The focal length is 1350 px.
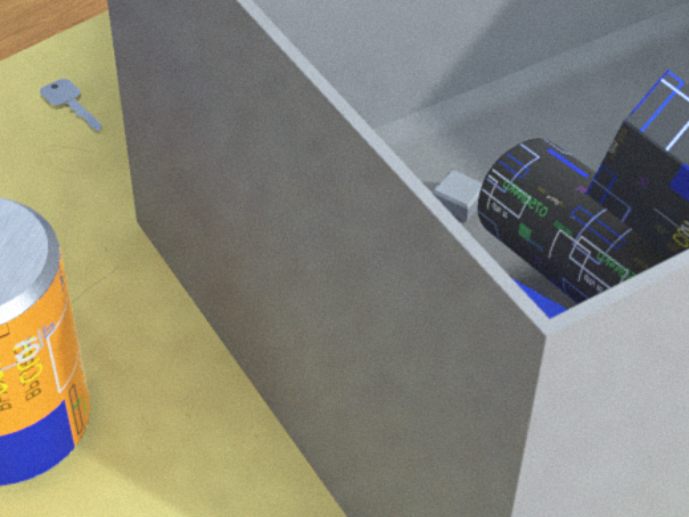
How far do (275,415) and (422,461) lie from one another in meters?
0.15

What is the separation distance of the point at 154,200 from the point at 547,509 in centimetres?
28.4

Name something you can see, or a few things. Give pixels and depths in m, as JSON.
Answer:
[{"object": "block", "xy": [458, 194], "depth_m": 0.694}, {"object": "key", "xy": [69, 99], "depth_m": 0.757}]

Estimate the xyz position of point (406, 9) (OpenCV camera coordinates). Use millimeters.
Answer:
(32, -129, 697)

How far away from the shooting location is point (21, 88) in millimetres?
768

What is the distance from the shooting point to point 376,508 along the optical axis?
0.54m

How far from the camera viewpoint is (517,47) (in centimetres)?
76.7

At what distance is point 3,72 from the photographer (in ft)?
2.55

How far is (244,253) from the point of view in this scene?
56.4cm

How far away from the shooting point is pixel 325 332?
1.692 feet

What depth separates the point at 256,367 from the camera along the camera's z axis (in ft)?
2.01

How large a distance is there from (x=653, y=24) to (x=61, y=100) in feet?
1.17

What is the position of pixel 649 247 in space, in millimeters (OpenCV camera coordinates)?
(129, -4, 568)

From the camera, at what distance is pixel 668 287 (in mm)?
387

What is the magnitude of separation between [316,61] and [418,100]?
8.6cm
